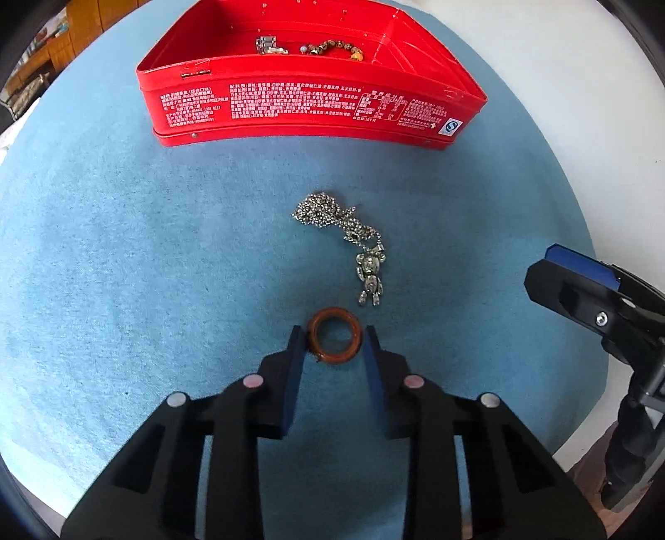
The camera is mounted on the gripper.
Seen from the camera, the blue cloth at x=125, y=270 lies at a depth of 10.9 cm.
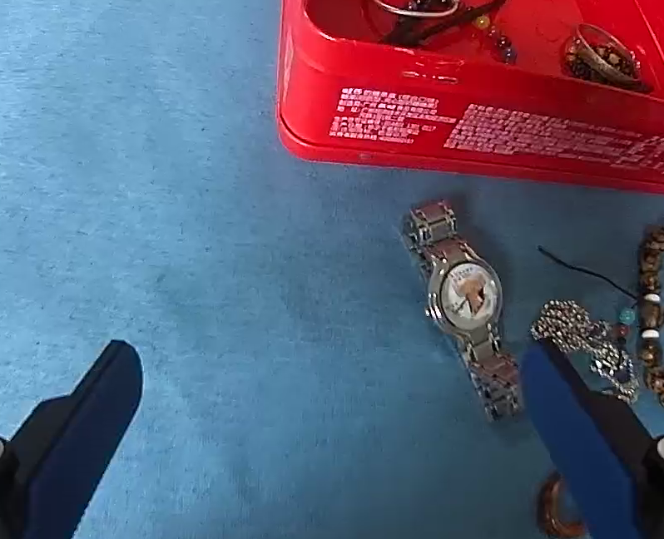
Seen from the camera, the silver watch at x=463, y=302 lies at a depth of 17.8 cm.
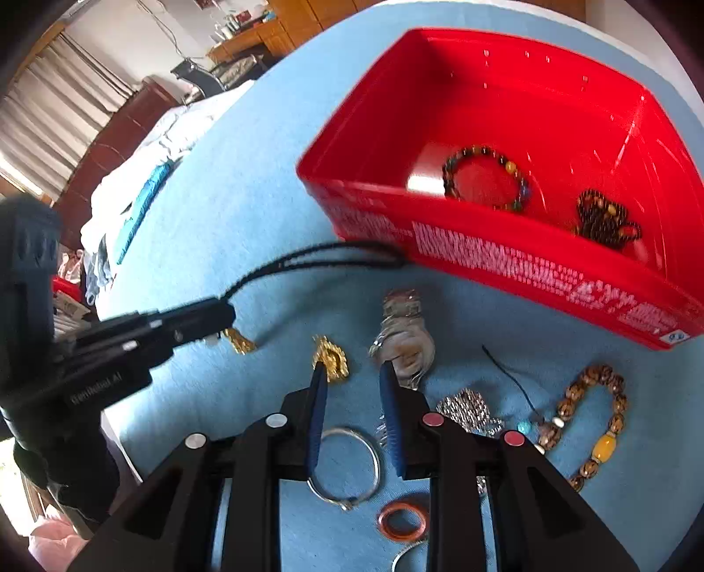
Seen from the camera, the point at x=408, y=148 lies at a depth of 18.8 cm.
